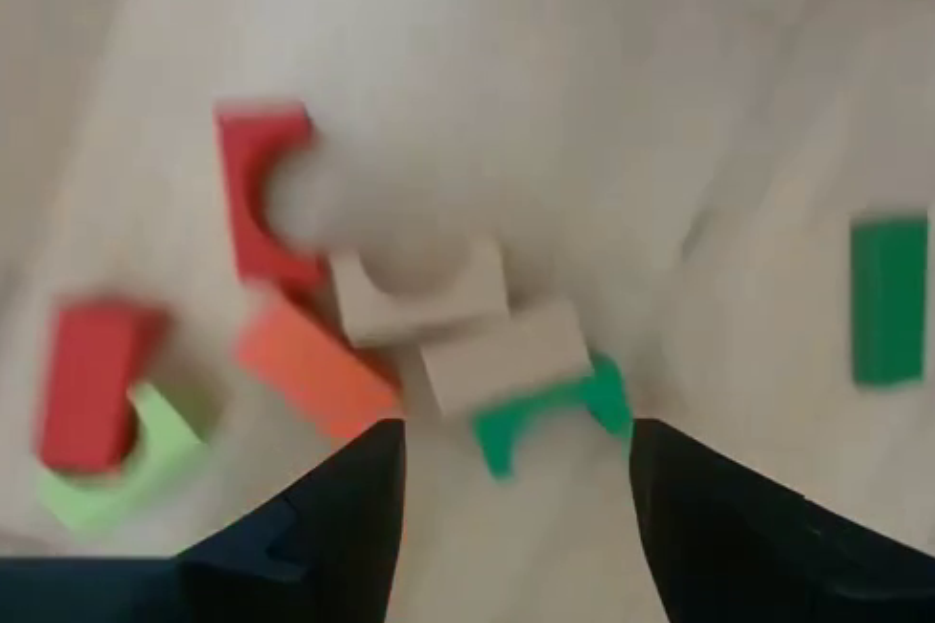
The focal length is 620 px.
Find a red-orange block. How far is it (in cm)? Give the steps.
Pixel: (291, 354)
Edges: (293, 402), (342, 343)
Size in the image = √((342 - 293)² + (402 - 343)²) = 77 px
Real size ≈ 2.9 cm
Depth = focal length × real size / size in the image = 620 × 2.9 / 77 = 23.4 cm
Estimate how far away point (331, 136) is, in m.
0.239
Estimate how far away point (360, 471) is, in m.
0.083
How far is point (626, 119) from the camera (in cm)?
24.9
